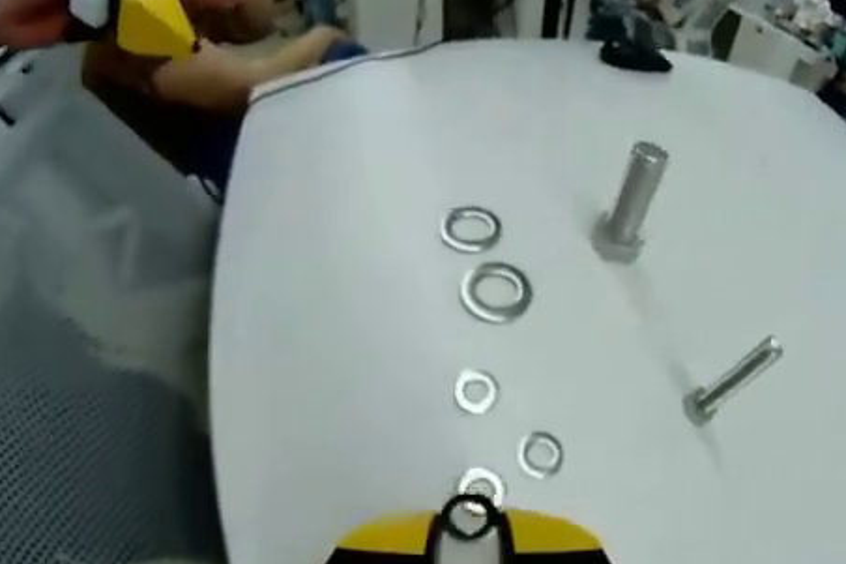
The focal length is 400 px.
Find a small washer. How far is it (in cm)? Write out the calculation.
Position in the image: (465, 244)
Edges: (440, 229), (500, 229)
Size in pixels = 500 - 440 = 60 px
Real size ~ 3.4 cm
Distance from the camera = focal length * real size / size in pixels = 400 * 3.4 / 60 = 22.7 cm
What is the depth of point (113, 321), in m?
0.153
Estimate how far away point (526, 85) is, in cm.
33.2
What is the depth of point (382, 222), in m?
0.227
